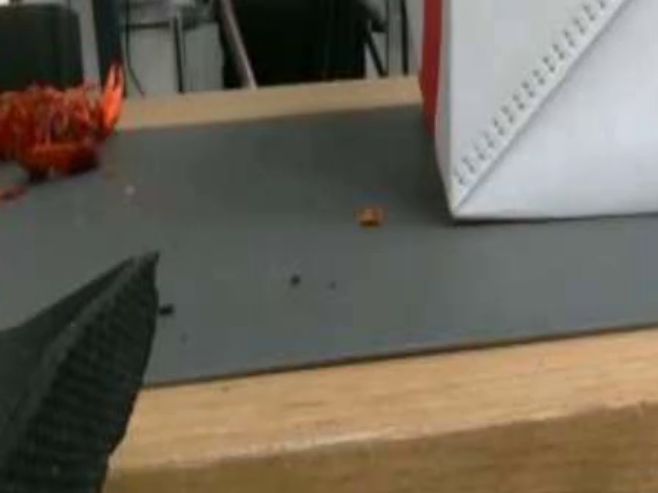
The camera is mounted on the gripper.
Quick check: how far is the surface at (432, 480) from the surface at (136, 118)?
50.5 cm.
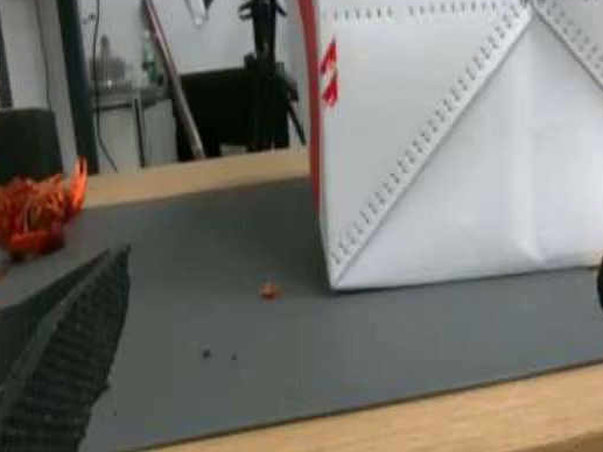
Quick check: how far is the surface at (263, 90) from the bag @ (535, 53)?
205.3 cm.
